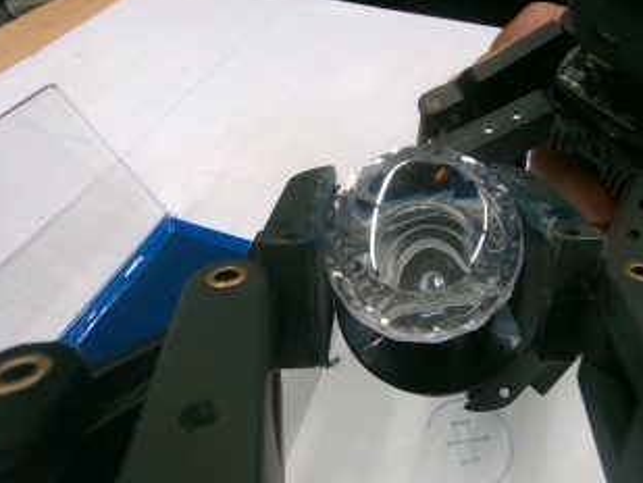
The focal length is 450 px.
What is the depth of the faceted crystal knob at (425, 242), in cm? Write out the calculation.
Physical size ≈ 4.1 cm
Edge pixels: (425, 148), (425, 340)
Size in pixels = 340 − 148 = 192 px
Depth = focal length × physical size ÷ size in pixels = 450 × 4.1 ÷ 192 = 9.6 cm
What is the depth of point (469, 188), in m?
0.097
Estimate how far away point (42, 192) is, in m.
0.202
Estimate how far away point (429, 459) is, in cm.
19.5
